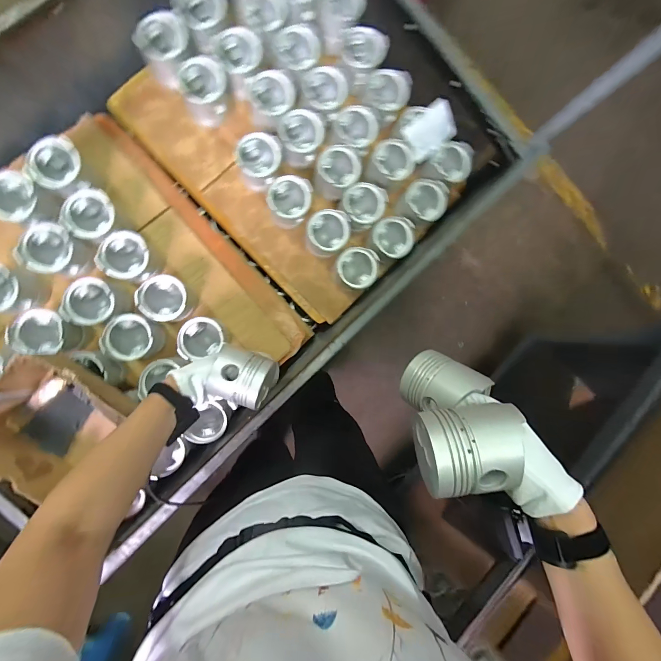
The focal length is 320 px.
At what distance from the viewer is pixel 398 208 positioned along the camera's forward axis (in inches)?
29.00

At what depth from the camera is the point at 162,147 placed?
65.3 centimetres

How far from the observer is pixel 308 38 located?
626mm

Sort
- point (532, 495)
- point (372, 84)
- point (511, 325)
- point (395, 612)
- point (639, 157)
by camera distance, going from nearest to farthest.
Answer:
point (395, 612) → point (532, 495) → point (372, 84) → point (511, 325) → point (639, 157)

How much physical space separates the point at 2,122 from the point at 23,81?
86mm

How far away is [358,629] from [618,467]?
84.4 centimetres

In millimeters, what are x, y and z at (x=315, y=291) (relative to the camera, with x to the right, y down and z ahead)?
(-34, -92, 736)

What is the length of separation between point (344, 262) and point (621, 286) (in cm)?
128.7

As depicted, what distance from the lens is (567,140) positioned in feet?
5.41

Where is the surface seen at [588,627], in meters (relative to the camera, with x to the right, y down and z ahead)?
(0.242, 0.278, 0.295)

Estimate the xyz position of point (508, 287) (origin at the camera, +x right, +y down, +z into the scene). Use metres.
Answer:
(0.738, -0.177, 1.306)

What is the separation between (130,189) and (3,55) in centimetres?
24.4

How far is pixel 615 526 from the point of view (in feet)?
2.43

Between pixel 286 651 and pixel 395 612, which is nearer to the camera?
pixel 286 651

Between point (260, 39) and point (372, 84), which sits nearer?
point (260, 39)

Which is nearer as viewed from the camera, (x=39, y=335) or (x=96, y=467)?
(x=96, y=467)

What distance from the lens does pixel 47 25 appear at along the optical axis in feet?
1.76

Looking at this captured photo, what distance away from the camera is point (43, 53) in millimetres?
556

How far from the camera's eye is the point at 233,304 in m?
0.69

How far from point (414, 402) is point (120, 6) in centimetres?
87.3

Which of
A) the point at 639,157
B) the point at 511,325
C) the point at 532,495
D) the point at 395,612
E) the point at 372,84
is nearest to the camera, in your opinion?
the point at 395,612

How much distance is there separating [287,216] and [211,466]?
484mm

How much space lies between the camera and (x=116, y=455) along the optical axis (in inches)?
13.72
